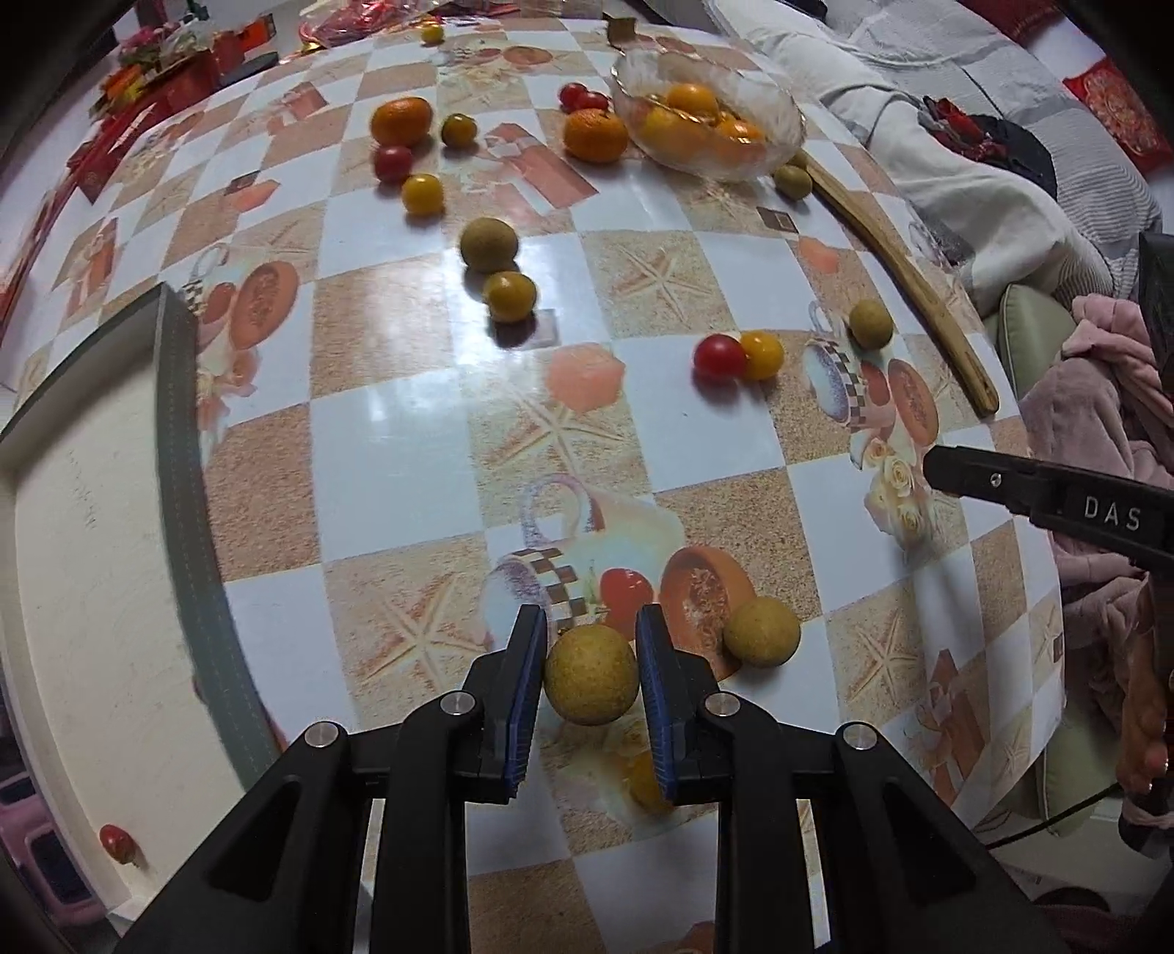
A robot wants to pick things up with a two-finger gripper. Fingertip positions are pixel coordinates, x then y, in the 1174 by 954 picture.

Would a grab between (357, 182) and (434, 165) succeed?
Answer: Yes

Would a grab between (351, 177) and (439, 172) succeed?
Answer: Yes

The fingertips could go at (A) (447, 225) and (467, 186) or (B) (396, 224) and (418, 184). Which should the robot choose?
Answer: B

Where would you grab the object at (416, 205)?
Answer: [[401, 243], [442, 170]]

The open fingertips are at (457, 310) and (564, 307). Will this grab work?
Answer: Yes

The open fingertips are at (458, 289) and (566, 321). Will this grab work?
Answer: Yes

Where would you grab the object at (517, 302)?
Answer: [[458, 310], [564, 307]]

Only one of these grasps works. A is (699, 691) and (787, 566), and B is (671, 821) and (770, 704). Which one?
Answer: A

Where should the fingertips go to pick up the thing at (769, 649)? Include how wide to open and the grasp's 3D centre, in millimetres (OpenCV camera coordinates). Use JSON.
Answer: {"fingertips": [[741, 693], [759, 567]], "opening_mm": 49, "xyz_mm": [60, 49, 158]}

